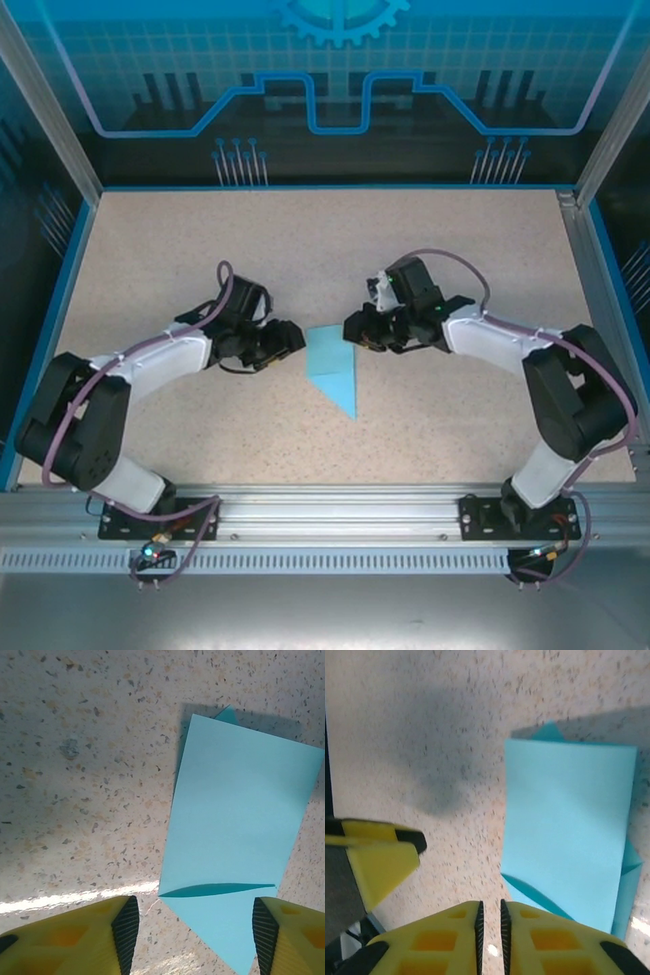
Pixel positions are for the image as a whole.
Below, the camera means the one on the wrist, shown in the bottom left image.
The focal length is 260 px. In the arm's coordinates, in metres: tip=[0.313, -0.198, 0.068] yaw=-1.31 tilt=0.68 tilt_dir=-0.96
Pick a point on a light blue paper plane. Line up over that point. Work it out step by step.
Light blue paper plane: pixel (239, 806)
Spot straight below the gripper: (129, 855)
Gap right in the picture ≈ 0.071 m
Gap up in the picture ≈ 0.018 m
Picture right, in the arm's axes = (cos(yaw), sin(yaw)) = (cos(-1.31), sin(-1.31)) = (0.258, -0.966)
Picture up, in the arm's axes = (-sin(yaw), cos(yaw)) = (0.966, 0.258)
Move = gap right × picture right + gap up × picture up = 0.071 × (0.258, -0.966) + 0.018 × (0.966, 0.258) = (0.036, -0.064) m
New position = tip + move = (0.313, -0.198) + (0.036, -0.064) = (0.349, -0.262) m
Length of the move = √(0.036² + (-0.064)²) = 0.073 m
Already lined up (within 0.02 m)? 0.073 ≥ 0.02, so no
